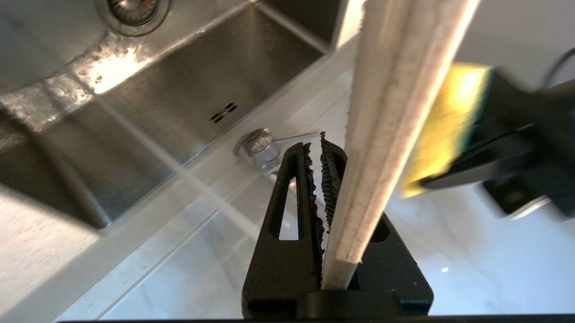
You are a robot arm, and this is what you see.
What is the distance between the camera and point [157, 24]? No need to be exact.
19 inches or so.
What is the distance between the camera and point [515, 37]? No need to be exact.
19 inches or so.
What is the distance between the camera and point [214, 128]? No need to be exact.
19 inches or so.
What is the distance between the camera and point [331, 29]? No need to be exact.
21 inches or so.
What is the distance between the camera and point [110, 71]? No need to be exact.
18 inches or so.
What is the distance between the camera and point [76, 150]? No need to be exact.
17 inches or so.
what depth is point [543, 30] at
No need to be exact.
It's roughly 18 inches from the lens.
